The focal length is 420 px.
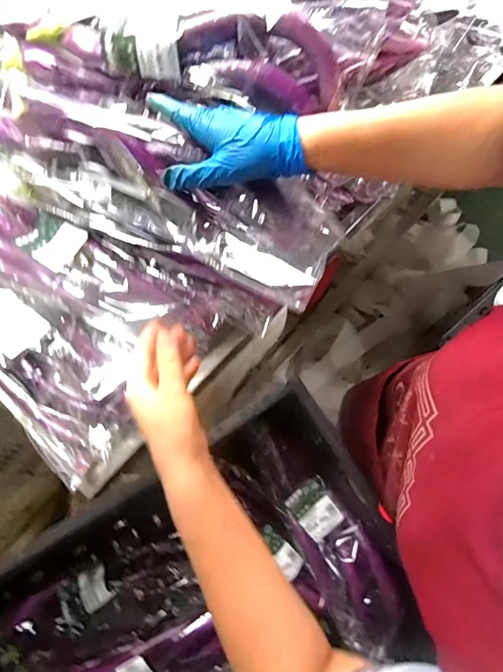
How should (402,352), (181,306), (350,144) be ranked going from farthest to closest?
1. (402,352)
2. (181,306)
3. (350,144)

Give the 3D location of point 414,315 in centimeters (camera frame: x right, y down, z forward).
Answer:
(51.9, -6.5, 134.9)

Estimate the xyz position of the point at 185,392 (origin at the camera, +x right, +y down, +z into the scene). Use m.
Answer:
(-0.055, 0.047, 0.347)

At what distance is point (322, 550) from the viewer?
2.000ft

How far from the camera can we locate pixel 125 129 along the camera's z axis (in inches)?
15.93

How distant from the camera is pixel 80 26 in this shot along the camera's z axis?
1.455 feet

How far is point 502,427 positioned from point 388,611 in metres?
0.453

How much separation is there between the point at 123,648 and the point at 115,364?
0.451 meters

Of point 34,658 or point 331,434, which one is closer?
point 331,434

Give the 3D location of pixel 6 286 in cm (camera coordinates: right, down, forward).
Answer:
(-32.0, -6.4, 54.4)

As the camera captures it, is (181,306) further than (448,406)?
Yes

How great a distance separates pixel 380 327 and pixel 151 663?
1.074 m

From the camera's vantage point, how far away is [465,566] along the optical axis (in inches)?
9.35

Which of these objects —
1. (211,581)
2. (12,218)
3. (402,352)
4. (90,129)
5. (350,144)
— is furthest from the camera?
(402,352)

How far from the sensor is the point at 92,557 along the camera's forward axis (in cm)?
70.8

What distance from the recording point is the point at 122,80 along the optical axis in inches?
17.95

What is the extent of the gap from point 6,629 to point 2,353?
0.443m

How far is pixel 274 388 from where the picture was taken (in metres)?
1.141

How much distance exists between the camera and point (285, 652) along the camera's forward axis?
304mm

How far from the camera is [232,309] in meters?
0.514

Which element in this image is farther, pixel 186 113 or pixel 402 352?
pixel 402 352

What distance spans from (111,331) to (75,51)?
11.73 inches

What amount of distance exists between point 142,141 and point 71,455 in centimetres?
37.1
